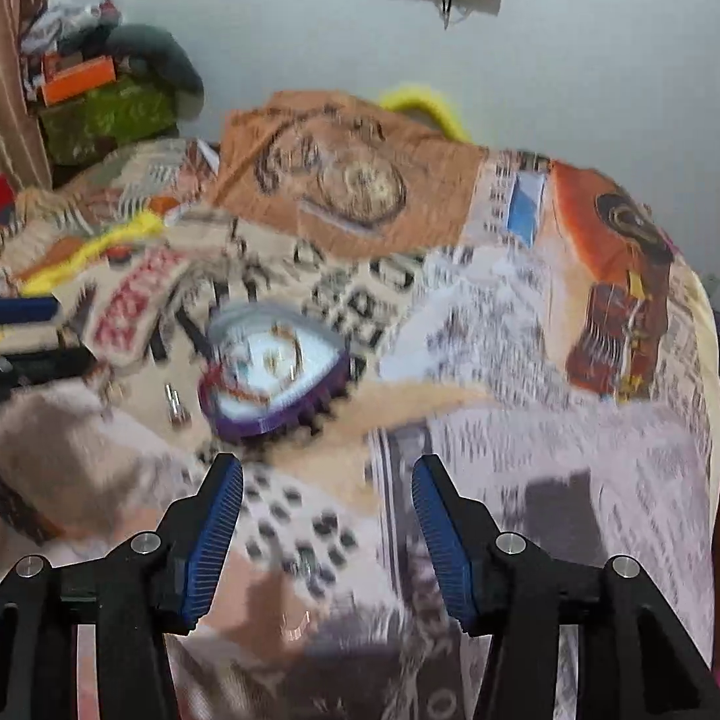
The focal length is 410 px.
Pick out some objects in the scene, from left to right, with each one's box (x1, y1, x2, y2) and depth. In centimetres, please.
1. orange box: [42, 56, 116, 105]; 96.9 cm
2. dark gray cushion: [104, 24, 204, 94]; 108.5 cm
3. small silver metal object: [131, 531, 161, 555]; 7.6 cm
4. small silver metal object: [165, 384, 191, 429]; 26.9 cm
5. purple heart-shaped box: [198, 301, 351, 442]; 25.3 cm
6. yellow round object: [376, 84, 472, 143]; 110.0 cm
7. small silver metal object: [496, 532, 527, 555]; 7.3 cm
8. small silver metal object: [612, 556, 641, 579]; 5.9 cm

